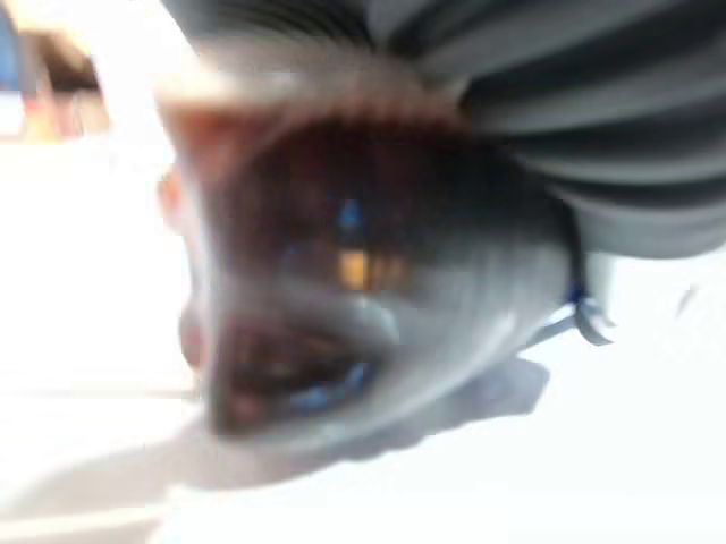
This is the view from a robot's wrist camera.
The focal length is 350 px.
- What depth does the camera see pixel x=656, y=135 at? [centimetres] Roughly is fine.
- Roughly 5 cm from the viewpoint.
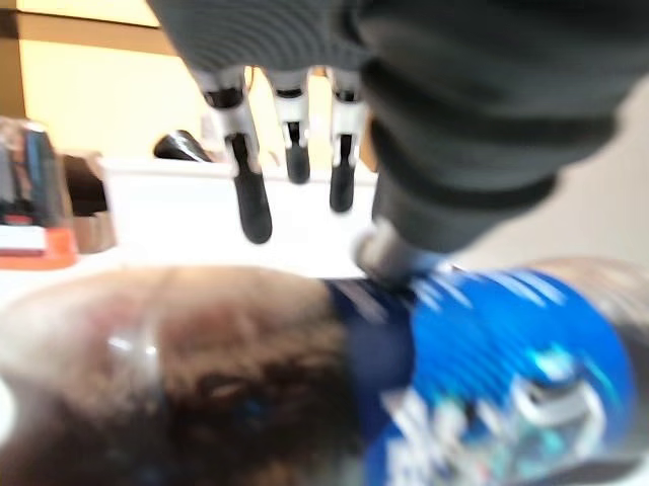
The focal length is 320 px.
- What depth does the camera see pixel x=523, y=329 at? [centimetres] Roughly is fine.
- Roughly 8 cm from the viewpoint.
